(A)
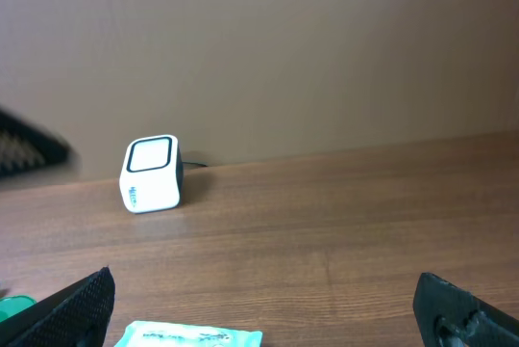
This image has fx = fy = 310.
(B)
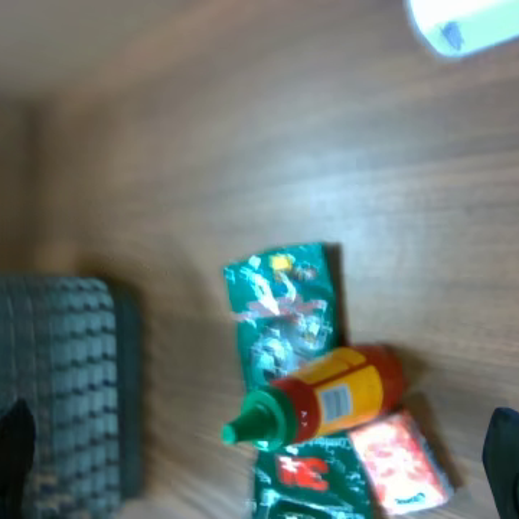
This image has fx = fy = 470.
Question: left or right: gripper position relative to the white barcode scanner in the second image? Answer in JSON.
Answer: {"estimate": "left"}

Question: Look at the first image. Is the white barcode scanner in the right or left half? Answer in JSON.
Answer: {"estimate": "left"}

